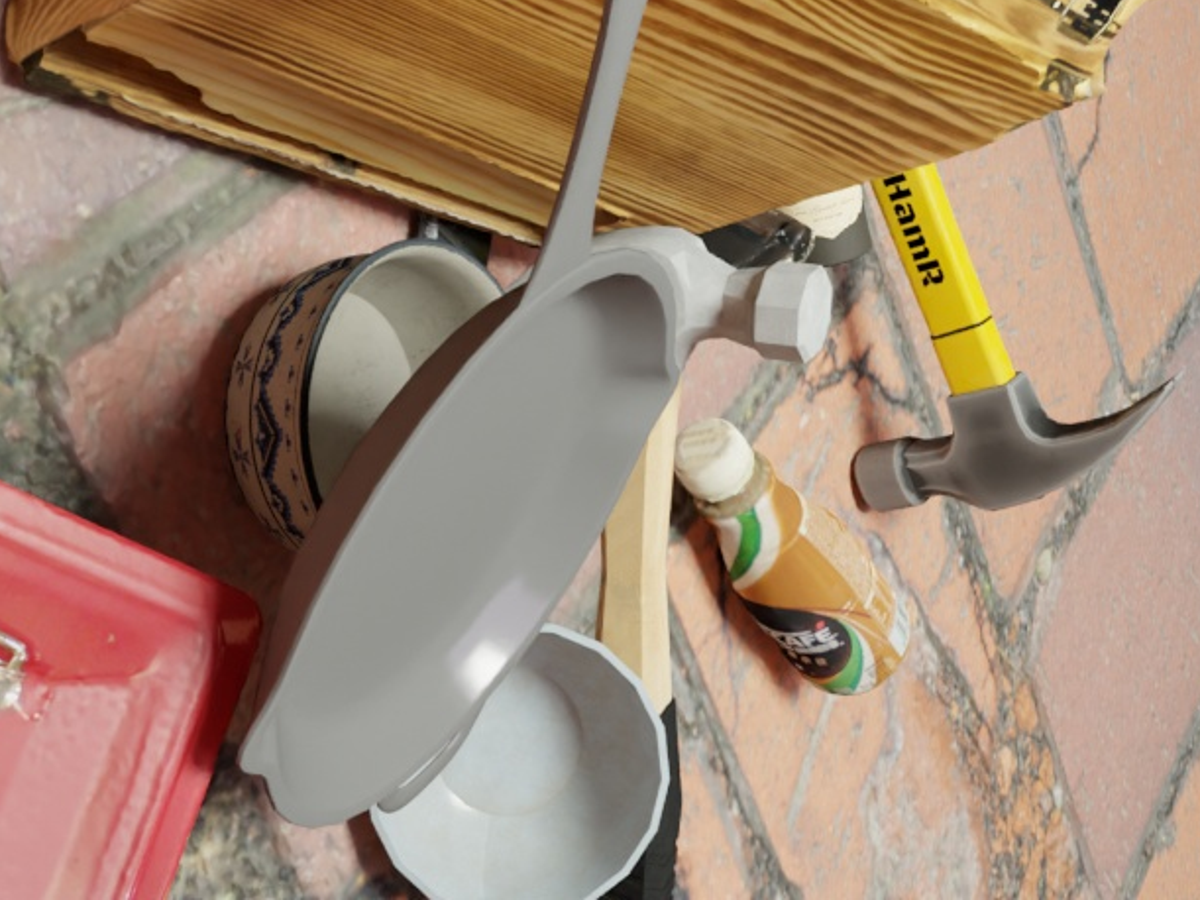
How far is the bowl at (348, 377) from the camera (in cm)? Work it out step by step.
Endpoints: (458, 249), (251, 510)
Actual size ~ 11.3 cm
Apparent size = sqrt((458 - 251)**2 + (510 - 249)**2) = 333 px
Focal length ~ 1800 px
Distance = focal length * actual size / apparent size = 1800 * 11.3 / 333 = 61.1 cm
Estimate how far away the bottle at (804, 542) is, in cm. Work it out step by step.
Endpoints: (682, 432), (888, 677)
Actual size ~ 14.4 cm
Apparent size = sqrt((888 - 682)**2 + (677 - 432)**2) = 320 px
Distance = focal length * actual size / apparent size = 1800 * 14.4 / 320 = 81.0 cm
